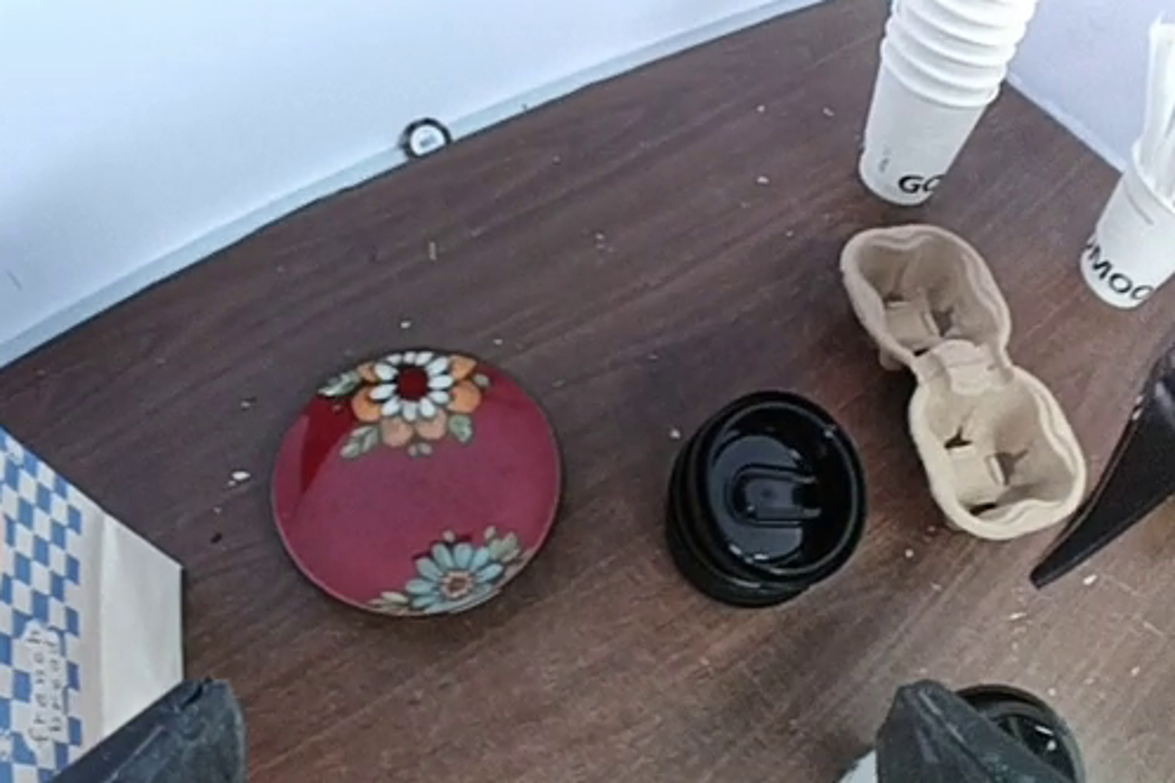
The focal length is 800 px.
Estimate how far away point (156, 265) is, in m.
0.529
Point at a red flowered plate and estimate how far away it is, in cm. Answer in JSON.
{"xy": [416, 489], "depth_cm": 41.9}
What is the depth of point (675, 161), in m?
0.578
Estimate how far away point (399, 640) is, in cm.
37.7
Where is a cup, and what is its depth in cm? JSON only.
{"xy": [1138, 244], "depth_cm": 45.5}
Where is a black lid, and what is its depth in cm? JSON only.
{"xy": [765, 484], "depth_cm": 34.8}
